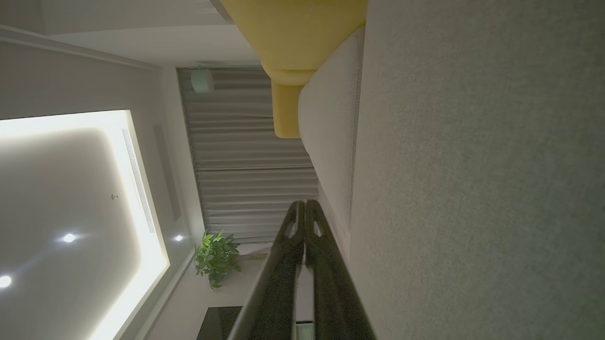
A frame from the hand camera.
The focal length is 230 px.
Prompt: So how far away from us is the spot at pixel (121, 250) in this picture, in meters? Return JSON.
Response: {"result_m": 2.60}

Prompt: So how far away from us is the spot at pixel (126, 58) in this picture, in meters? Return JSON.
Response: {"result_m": 2.54}

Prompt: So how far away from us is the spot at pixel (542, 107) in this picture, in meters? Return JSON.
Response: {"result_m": 0.10}

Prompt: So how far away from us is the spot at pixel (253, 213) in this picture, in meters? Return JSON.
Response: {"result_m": 4.25}

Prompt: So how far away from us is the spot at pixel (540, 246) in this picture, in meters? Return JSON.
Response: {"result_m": 0.11}

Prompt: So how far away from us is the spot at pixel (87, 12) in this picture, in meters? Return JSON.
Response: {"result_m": 1.48}

